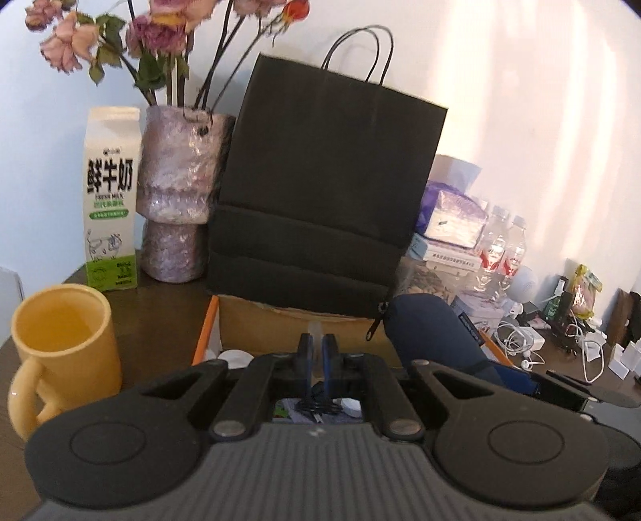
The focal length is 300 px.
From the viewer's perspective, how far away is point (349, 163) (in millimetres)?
355

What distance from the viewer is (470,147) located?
1.533 ft

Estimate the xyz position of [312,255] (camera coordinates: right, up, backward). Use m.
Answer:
(-0.007, 0.016, -0.399)

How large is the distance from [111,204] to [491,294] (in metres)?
0.67

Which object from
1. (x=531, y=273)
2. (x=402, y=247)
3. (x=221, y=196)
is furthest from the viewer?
(x=531, y=273)

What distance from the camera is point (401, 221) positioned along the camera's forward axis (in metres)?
0.38

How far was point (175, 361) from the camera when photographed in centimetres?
27.1

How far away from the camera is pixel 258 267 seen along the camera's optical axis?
0.40 meters

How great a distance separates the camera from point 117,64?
0.23m

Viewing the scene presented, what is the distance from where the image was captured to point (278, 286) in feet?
1.35

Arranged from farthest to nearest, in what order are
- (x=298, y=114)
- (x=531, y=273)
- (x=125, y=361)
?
(x=531, y=273) → (x=298, y=114) → (x=125, y=361)

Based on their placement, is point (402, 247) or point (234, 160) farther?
point (402, 247)

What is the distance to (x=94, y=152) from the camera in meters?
0.25

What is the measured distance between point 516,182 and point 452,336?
1.696 ft

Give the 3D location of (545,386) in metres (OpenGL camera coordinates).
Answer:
(0.156, -0.081, -0.148)

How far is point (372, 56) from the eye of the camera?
1.278 ft

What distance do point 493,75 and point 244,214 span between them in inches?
20.58

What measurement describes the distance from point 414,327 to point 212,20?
20.06 inches

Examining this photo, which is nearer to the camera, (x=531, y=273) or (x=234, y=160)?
(x=234, y=160)

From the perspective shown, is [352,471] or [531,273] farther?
[531,273]

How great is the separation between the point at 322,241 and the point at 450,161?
23.1 centimetres

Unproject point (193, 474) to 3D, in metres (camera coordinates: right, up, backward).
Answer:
(-0.023, -0.038, -0.041)

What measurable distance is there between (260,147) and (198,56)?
0.714ft
